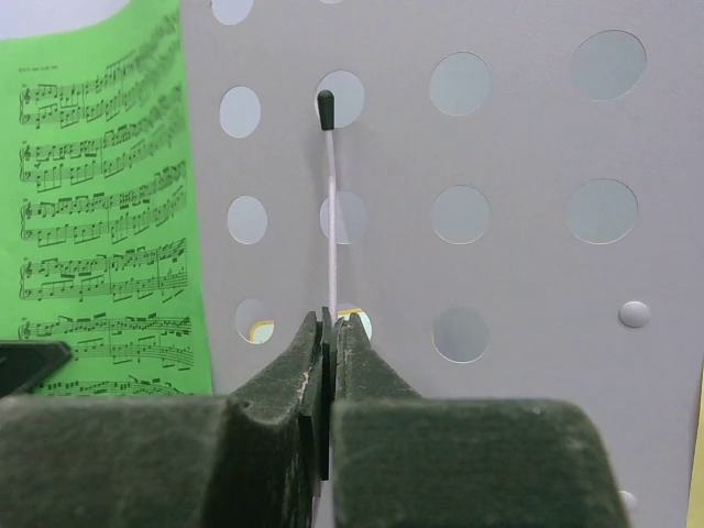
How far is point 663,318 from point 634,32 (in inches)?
3.39

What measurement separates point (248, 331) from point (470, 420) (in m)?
0.163

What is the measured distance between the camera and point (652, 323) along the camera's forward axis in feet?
0.430

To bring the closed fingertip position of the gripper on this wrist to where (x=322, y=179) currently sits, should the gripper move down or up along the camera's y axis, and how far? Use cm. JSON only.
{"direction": "up", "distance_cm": 5.4}

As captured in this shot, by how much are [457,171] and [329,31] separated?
0.070 m

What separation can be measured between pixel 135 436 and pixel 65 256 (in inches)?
10.90

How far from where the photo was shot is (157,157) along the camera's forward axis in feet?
0.702

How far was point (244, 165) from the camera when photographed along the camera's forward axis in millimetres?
182

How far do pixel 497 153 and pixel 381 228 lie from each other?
4.8 centimetres

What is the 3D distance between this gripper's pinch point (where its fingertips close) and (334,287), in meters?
0.024

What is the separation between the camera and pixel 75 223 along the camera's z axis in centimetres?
25.3

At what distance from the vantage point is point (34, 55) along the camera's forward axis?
25.4cm

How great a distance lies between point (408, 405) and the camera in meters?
0.034

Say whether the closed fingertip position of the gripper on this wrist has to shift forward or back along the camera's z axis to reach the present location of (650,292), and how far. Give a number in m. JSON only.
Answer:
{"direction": "back", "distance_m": 0.019}

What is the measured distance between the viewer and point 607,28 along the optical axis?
129 millimetres

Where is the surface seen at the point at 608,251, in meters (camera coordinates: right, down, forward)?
(0.079, -0.005, 0.133)

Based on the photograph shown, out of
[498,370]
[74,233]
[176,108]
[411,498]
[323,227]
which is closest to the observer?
[411,498]

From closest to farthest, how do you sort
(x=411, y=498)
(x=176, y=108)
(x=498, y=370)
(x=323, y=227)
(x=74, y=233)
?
(x=411, y=498) → (x=498, y=370) → (x=323, y=227) → (x=176, y=108) → (x=74, y=233)

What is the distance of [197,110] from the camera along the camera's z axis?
189mm

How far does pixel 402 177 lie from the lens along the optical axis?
0.157 metres

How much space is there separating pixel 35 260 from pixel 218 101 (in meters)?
0.178

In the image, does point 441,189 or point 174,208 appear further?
point 174,208

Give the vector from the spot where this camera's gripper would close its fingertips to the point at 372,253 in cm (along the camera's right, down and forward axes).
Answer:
(1.2, -2.5, 1.6)

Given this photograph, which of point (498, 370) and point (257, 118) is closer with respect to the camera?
point (498, 370)

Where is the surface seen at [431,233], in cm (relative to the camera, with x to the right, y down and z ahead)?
(2.7, -1.2, 15.5)

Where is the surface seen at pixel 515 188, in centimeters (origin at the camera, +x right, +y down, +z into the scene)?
(5.3, -2.6, 14.2)
